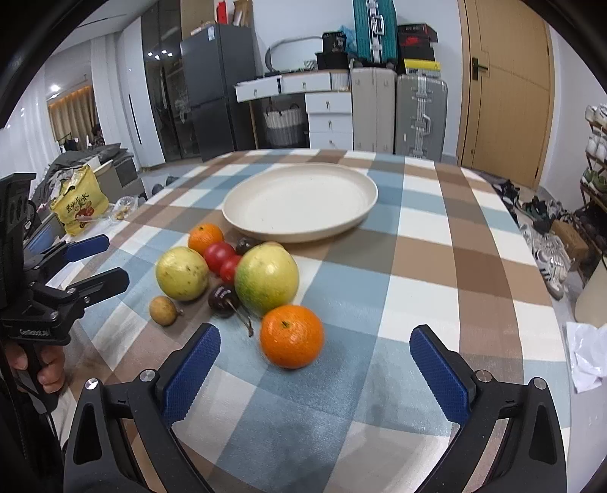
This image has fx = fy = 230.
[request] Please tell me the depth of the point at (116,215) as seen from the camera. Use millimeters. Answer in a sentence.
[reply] It's 649 millimetres away.
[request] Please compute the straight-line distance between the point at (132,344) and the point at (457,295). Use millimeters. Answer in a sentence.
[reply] My estimate is 357 millimetres.
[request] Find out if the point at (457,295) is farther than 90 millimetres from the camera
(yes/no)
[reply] Yes
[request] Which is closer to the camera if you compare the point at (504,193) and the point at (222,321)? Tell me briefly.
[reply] the point at (222,321)
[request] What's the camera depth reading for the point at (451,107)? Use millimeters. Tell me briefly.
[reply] Depth: 1612 millimetres.
